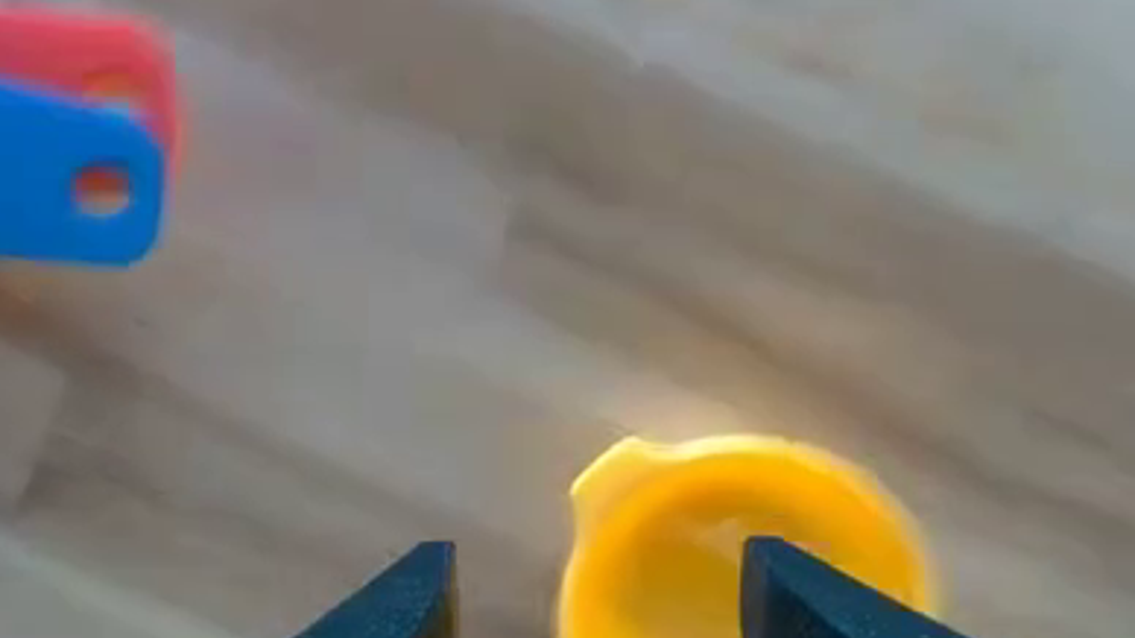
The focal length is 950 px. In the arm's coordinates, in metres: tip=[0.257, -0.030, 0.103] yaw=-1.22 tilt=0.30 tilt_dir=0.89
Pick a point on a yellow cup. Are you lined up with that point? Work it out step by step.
Yellow cup: pixel (674, 501)
Going straight down, the gripper lands at: (637, 474)
Gap right in the image ≈ 0.007 m
Gap up in the image ≈ -0.010 m
Image right, in the arm's axes = (cos(yaw), sin(yaw)) = (cos(-1.22), sin(-1.22)) = (0.344, -0.939)
Image up, in the arm's axes = (-sin(yaw), cos(yaw)) = (0.939, 0.344)
Move = gap right * image right + gap up * image up = 0.007 * (0.344, -0.939) + (-0.010) * (0.939, 0.344) = (-0.007, -0.010) m
Target = tip + move = (0.257, -0.030) + (-0.007, -0.010) = (0.250, -0.040) m
Distance to move = sqrt((-0.007)^2 + (-0.010)^2) = 0.012 m
Lined up (within 0.02 m)? 0.012 < 0.02, so yes
